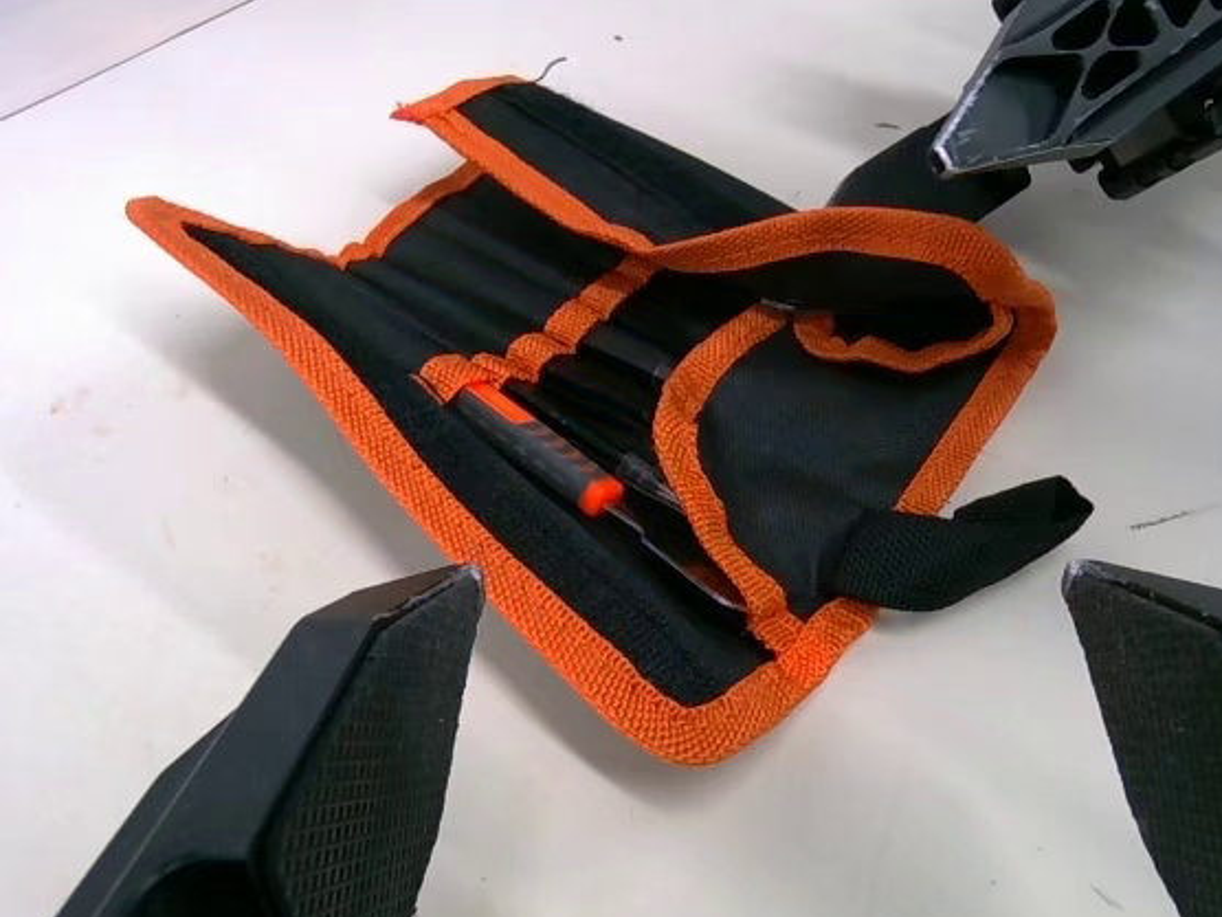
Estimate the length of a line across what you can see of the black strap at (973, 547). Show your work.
True size ≈ 5.1 cm
Edge pixels: (829, 575), (1079, 527)
Apparent size = √((1079 − 829)² + (575 − 527)²) = 255 px
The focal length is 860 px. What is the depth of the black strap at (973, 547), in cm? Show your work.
Depth = focal length × true size ÷ apparent size = 860 × 5.1 ÷ 255 = 17.2 cm
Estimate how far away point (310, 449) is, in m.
0.182
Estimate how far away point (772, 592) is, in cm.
16.3
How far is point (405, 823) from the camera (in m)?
0.078
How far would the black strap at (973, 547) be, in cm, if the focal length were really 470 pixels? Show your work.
Depth = focal length × true size ÷ apparent size = 470 × 5.1 ÷ 255 = 9.4 cm
